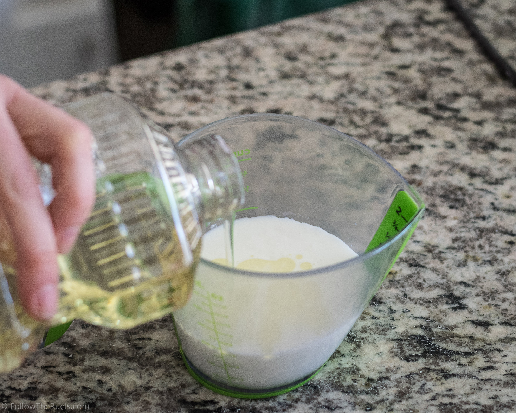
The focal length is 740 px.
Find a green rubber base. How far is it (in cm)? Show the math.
Location: (238, 391)
Endpoints: (187, 369), (302, 385)
Size in pixels = √((302 - 187)² + (385 - 369)²) = 116 px
Actual size ≈ 5.7 cm
Distance = focal length · actual size / size in pixels = 740 · 5.7 / 116 = 36.4 cm
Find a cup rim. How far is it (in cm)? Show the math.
Location: (331, 266)
Endpoints: (181, 140), (391, 243)
Size in pixels = √((391 - 181)² + (243 - 140)²) = 234 px
Actual size ≈ 9.7 cm
Distance = focal length · actual size / size in pixels = 740 · 9.7 / 234 = 30.7 cm
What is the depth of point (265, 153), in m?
0.410
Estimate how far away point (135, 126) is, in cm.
32.2
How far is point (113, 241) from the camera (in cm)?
31.0
